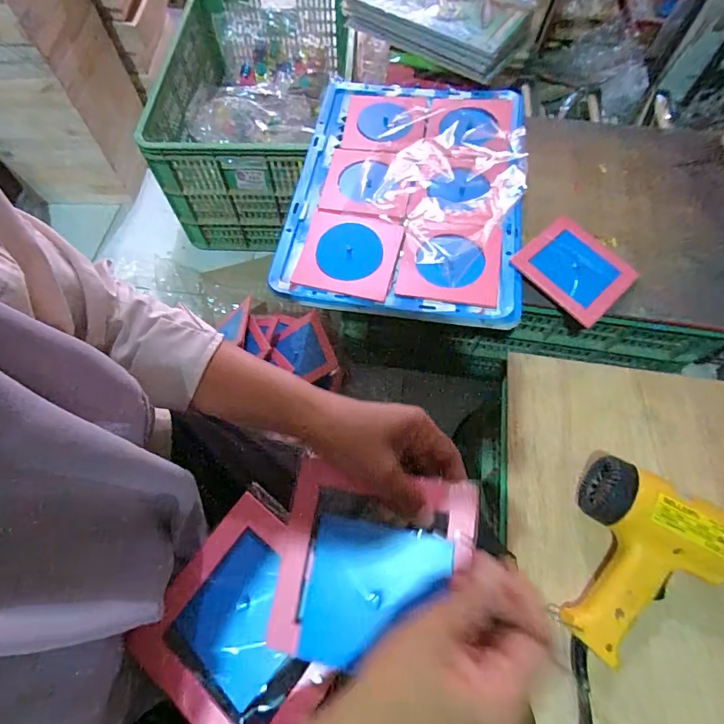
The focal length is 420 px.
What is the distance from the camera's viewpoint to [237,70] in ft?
3.637

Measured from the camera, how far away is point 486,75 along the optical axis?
796 mm

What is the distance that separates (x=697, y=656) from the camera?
453 mm

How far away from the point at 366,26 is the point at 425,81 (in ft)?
0.526

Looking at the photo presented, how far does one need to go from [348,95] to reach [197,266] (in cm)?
53.6

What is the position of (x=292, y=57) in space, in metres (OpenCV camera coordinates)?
(-0.189, -0.829, 1.112)

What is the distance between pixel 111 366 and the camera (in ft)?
0.782

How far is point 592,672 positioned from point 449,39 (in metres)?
0.976

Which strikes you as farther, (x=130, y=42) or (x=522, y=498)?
(x=130, y=42)

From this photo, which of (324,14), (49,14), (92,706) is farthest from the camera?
(324,14)

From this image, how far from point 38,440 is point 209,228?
905 mm

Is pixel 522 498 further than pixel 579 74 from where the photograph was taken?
No

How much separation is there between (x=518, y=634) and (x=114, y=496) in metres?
0.237

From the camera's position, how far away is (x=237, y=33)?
3.527ft

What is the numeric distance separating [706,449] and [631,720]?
305mm

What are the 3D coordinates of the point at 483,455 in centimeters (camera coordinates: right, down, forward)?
(17.4, 13.4, 62.4)

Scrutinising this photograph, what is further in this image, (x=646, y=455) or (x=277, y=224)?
(x=277, y=224)

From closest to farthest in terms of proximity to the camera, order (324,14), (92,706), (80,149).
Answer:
(92,706) < (80,149) < (324,14)

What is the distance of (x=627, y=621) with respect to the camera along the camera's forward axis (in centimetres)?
42.7

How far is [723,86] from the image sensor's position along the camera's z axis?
1.095m

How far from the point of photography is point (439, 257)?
617 mm

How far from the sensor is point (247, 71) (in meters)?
1.099

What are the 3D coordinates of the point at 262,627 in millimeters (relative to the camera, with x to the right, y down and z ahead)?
(-77, 201, 326)
